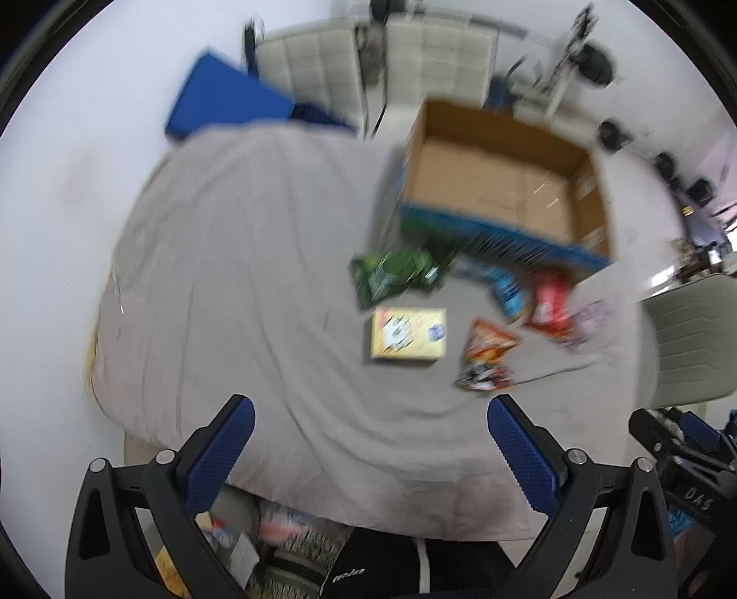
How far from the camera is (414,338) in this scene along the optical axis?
1.186 ft

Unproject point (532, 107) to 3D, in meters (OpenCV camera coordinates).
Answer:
(1.245, -1.558, 1.473)

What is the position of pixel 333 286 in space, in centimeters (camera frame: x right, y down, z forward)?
(-5.4, -3.7, 42.5)

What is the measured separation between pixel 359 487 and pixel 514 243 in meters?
0.41

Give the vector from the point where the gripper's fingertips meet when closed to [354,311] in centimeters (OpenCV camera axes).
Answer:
(-2.1, -3.5, 28.3)

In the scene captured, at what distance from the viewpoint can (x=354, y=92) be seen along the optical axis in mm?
828

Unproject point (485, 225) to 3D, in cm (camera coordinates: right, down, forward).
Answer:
(14.5, -10.8, 32.3)

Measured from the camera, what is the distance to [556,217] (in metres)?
0.42

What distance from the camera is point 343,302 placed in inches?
16.45

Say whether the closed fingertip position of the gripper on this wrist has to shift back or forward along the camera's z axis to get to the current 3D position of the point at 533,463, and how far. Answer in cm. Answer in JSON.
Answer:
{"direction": "back", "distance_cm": 6.2}

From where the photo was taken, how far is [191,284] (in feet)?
1.46

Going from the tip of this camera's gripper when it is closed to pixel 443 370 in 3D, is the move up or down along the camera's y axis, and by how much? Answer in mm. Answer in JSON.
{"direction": "down", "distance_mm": 48}

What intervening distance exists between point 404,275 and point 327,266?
122mm

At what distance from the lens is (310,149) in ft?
1.63

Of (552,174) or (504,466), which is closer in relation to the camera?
(504,466)

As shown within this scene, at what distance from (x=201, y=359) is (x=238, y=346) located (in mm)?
77

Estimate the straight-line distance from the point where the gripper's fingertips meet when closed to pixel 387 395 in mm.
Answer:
264

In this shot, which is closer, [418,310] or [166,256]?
[418,310]

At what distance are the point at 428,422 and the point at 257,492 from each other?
0.29 meters

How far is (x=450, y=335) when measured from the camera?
1.296ft

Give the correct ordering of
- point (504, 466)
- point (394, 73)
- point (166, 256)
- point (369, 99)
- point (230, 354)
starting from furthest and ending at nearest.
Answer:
point (369, 99)
point (394, 73)
point (166, 256)
point (230, 354)
point (504, 466)

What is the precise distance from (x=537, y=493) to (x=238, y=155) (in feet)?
2.26

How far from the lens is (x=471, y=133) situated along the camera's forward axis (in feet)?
1.43

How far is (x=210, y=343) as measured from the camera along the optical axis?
0.42m

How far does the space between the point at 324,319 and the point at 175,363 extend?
28.9 cm

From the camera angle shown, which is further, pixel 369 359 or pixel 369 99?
pixel 369 99

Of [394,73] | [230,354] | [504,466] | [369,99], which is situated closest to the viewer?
[504,466]
